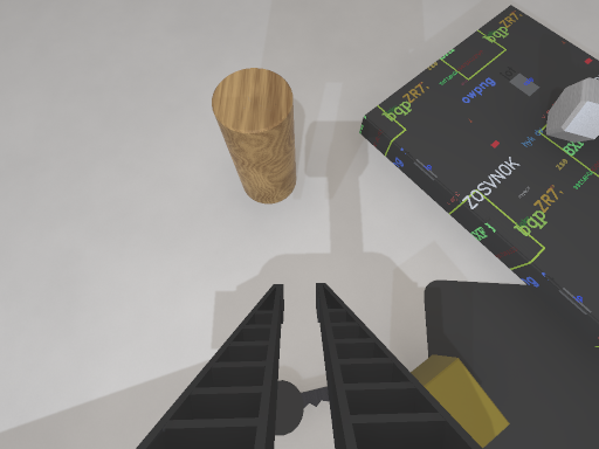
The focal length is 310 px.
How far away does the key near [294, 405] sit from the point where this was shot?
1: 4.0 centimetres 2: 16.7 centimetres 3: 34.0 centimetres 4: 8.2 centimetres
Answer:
2: 16.7 centimetres
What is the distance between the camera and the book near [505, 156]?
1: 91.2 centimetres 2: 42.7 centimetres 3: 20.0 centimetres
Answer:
3: 20.0 centimetres
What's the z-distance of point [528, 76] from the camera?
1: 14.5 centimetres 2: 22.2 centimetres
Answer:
2: 22.2 centimetres
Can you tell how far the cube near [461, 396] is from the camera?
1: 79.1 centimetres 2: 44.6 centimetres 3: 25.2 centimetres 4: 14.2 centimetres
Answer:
4: 14.2 centimetres
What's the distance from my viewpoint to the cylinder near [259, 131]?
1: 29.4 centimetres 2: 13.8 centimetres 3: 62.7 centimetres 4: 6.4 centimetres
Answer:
2: 13.8 centimetres
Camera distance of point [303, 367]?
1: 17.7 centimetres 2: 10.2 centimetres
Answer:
1: 17.7 centimetres
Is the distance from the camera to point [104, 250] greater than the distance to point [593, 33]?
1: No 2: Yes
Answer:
1: No
